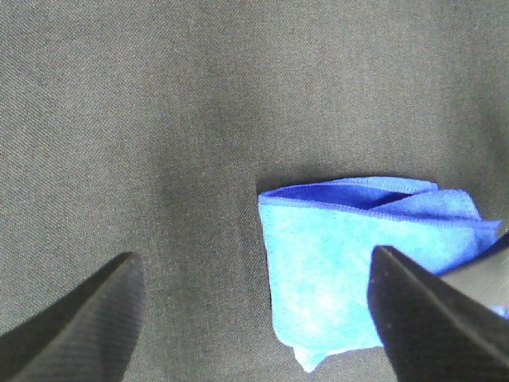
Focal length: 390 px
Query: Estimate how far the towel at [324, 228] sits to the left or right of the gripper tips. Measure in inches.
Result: 2.1 inches right
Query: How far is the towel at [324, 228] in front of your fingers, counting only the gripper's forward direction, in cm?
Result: 15.1 centimeters
